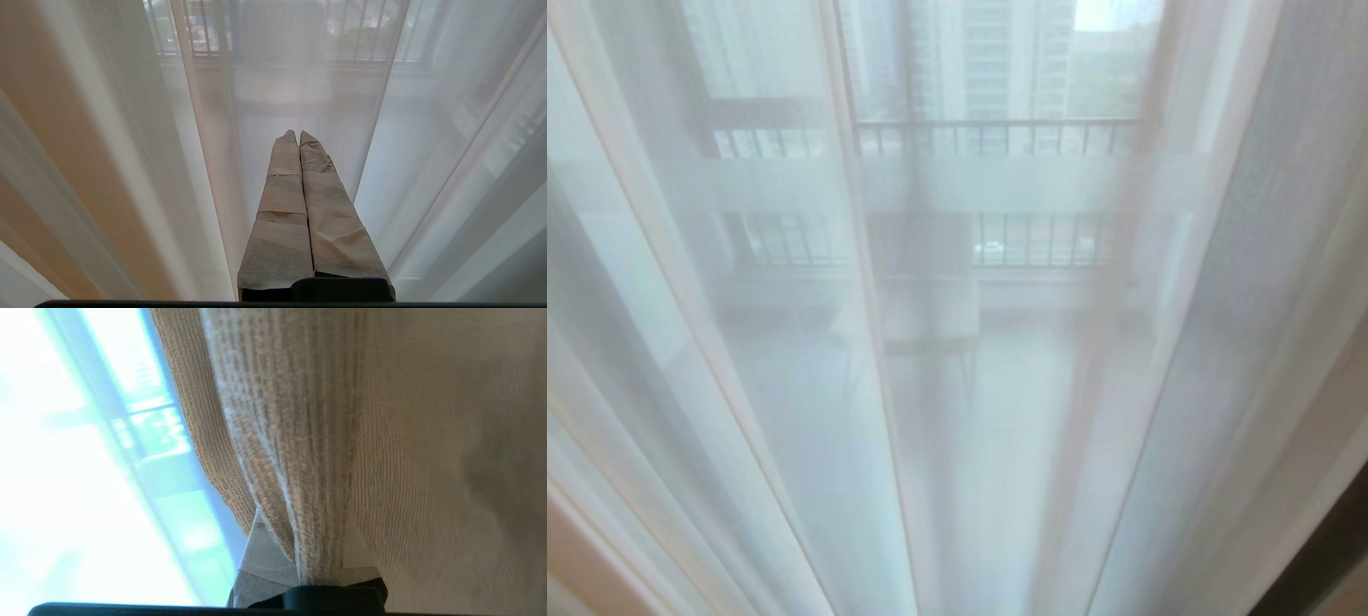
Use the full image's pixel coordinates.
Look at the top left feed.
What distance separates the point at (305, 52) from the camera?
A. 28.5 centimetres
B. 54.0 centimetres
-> A
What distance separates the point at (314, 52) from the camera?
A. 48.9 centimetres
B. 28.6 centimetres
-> B
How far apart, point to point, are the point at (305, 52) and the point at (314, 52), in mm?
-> 10 millimetres
